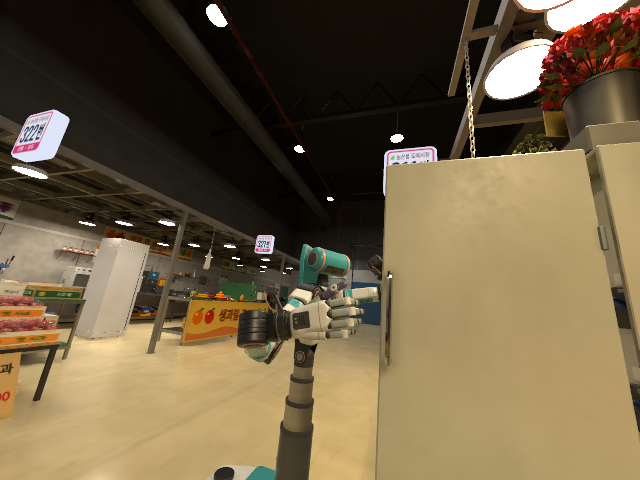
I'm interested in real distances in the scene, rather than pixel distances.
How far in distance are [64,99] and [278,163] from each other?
19.548ft

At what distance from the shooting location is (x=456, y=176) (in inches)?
24.53

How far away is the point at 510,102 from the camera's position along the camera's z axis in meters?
8.468

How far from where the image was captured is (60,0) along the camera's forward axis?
5593 millimetres

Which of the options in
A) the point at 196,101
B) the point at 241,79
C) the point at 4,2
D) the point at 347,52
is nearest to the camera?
the point at 4,2

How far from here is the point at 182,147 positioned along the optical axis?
8.776 metres

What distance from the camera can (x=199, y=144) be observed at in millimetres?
9512

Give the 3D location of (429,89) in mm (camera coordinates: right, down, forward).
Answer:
(3764, -5174, 8288)

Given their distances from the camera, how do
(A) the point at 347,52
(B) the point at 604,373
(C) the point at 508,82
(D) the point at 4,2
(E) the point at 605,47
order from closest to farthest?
(B) the point at 604,373
(E) the point at 605,47
(C) the point at 508,82
(D) the point at 4,2
(A) the point at 347,52

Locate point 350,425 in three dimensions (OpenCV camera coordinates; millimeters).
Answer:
(291, 1769, 2299)

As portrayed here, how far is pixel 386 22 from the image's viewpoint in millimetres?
6468

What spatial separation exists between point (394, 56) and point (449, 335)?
9131 millimetres

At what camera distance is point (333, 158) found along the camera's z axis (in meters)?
12.832

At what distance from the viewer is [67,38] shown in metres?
5.721

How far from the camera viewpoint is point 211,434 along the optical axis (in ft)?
6.334

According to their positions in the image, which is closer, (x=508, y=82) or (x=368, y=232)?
(x=508, y=82)

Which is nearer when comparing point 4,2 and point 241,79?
point 4,2

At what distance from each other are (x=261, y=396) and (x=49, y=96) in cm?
788.5

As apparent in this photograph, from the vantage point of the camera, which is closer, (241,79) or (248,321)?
(248,321)

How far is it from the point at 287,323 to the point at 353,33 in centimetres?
876.6

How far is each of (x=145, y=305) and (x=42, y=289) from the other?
500.7 cm

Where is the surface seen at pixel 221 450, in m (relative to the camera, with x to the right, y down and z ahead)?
(-0.715, 1.527, 1.749)

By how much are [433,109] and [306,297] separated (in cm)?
1050.3
